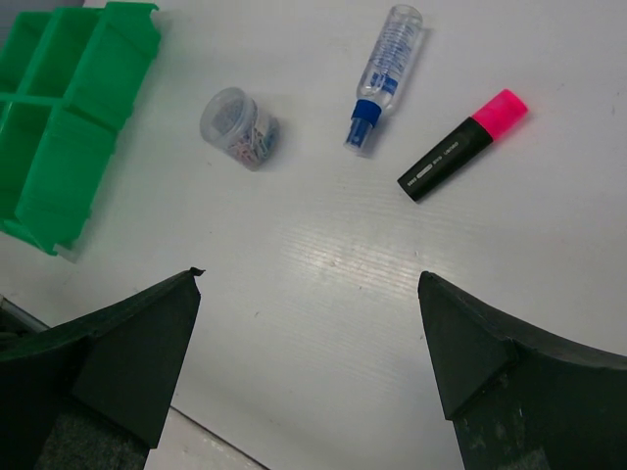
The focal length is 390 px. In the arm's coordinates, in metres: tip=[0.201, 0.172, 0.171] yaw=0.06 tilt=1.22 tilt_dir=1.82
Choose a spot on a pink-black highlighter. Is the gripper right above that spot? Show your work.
Pink-black highlighter: pixel (482, 129)
Going straight down, the gripper lands at: (413, 316)
Error right in the image ≈ 0.063 m
Error up in the image ≈ 0.130 m
Image right, in the arm's axes = (cos(yaw), sin(yaw)) = (cos(0.06), sin(0.06)) = (0.998, 0.060)
Image up, in the arm's axes = (-sin(yaw), cos(yaw)) = (-0.060, 0.998)
Move = error right · image right + error up · image up = 0.063 · (0.998, 0.060) + 0.130 · (-0.060, 0.998) = (0.055, 0.134) m
New position = tip + move = (0.201, 0.172) + (0.055, 0.134) = (0.256, 0.306) m
Distance to move = √(0.055² + 0.134²) = 0.145 m
Lined up (within 0.02 m)? 0.145 ≥ 0.02, so no
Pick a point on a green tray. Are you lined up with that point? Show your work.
Green tray: pixel (60, 129)
Going straight down, the gripper lands at: (413, 316)
Error right in the image ≈ -0.373 m
Error up in the image ≈ 0.215 m
Image right, in the arm's axes = (cos(yaw), sin(yaw)) = (cos(0.06), sin(0.06)) = (0.998, 0.060)
Image up, in the arm's axes = (-sin(yaw), cos(yaw)) = (-0.060, 0.998)
Move = error right · image right + error up · image up = -0.373 · (0.998, 0.060) + 0.215 · (-0.060, 0.998) = (-0.385, 0.192) m
New position = tip + move = (0.201, 0.172) + (-0.385, 0.192) = (-0.184, 0.364) m
Distance to move = √((-0.385)² + 0.192²) = 0.430 m
Lined up (within 0.02 m)? 0.430 ≥ 0.02, so no
